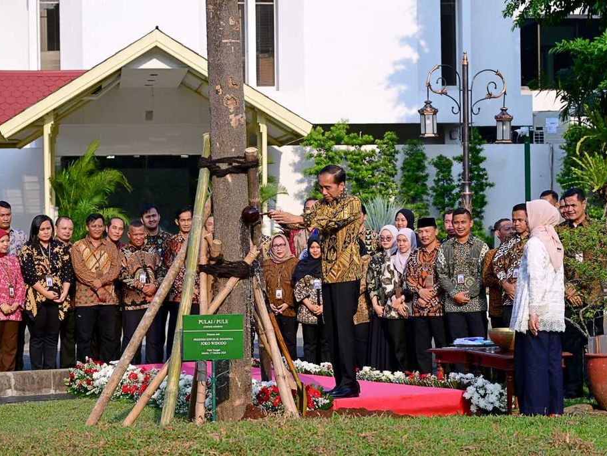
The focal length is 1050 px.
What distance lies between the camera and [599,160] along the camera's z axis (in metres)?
22.3

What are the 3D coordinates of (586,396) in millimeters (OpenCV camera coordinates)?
(3037, 1801, 11281)

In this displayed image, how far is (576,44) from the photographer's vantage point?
20960 millimetres

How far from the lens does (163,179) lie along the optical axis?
83.2 feet

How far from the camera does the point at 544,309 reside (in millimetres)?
8971

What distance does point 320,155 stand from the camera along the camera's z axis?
26.1m

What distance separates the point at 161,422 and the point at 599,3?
53.3ft

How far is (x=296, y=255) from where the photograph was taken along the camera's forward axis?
17.2 meters

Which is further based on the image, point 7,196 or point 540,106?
point 540,106

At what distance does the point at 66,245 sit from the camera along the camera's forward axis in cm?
1404

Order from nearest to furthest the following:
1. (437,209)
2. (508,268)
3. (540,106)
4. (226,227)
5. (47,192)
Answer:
1. (226,227)
2. (508,268)
3. (47,192)
4. (437,209)
5. (540,106)

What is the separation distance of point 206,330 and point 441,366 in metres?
3.92

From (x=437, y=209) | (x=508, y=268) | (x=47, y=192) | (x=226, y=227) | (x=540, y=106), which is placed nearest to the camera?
(x=226, y=227)

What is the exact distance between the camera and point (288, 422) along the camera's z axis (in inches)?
287

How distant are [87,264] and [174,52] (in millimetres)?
8687

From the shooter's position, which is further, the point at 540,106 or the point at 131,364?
the point at 540,106

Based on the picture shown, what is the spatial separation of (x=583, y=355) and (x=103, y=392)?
16.9ft

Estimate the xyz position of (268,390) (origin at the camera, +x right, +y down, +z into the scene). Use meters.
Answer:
(-0.30, 1.40, 9.07)

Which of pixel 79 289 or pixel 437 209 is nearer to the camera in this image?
pixel 79 289

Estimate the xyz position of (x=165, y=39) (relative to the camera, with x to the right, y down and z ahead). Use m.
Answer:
(-2.80, -3.82, 21.39)

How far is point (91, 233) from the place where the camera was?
45.7ft

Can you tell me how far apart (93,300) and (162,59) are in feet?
30.1

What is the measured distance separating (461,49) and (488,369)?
61.5ft
